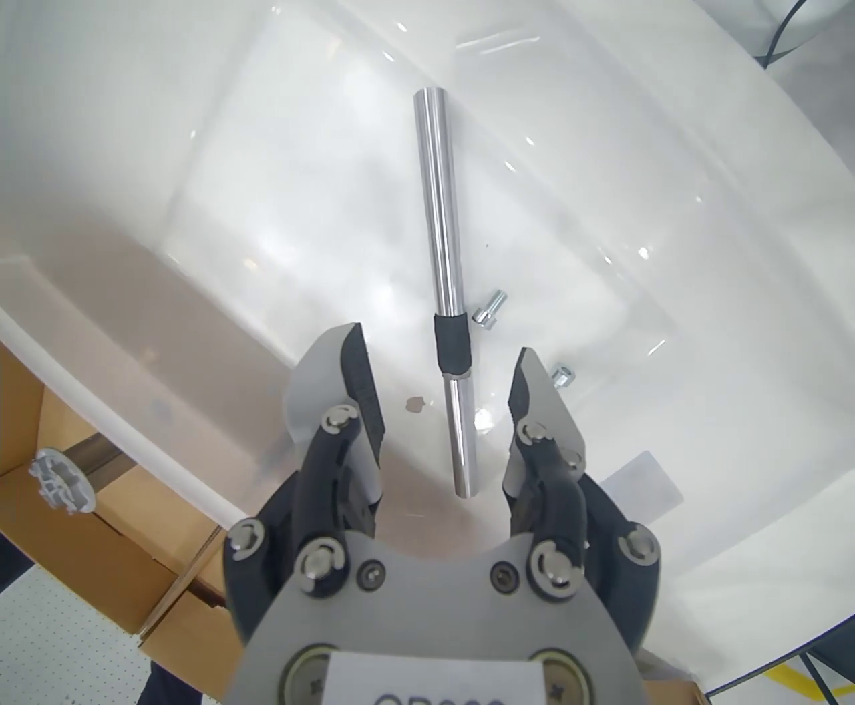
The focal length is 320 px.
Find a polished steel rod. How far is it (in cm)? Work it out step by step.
Pixel: (443, 266)
Endpoints: (429, 87), (467, 497)
Apparent span = √((467 - 429)² + (497 - 87)²) = 412 px
True span ≈ 23.0 cm
Depth = focal length × true span / apparent span = 320 × 23.0 / 412 = 17.9 cm
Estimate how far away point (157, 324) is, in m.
0.15
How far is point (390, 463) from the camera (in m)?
0.21
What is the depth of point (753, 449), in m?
0.19
